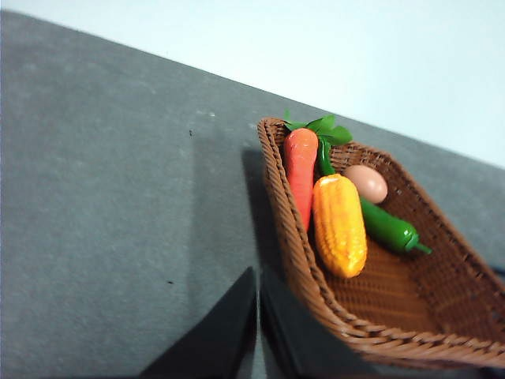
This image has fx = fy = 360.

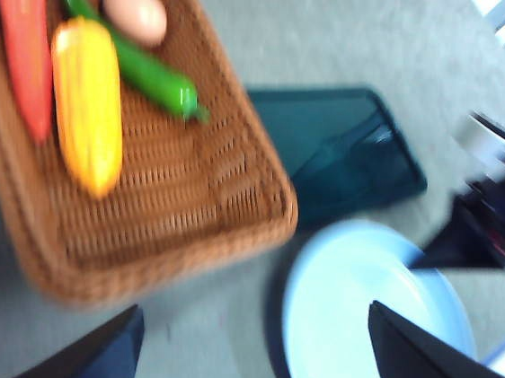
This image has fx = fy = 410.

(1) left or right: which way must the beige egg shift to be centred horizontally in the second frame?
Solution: Right
